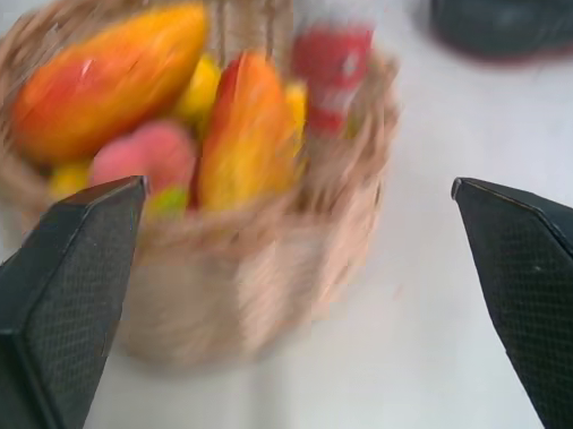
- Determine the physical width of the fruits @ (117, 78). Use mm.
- 47 millimeters
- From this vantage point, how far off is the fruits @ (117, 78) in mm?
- 203 millimeters
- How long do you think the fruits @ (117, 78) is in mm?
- 109 millimeters
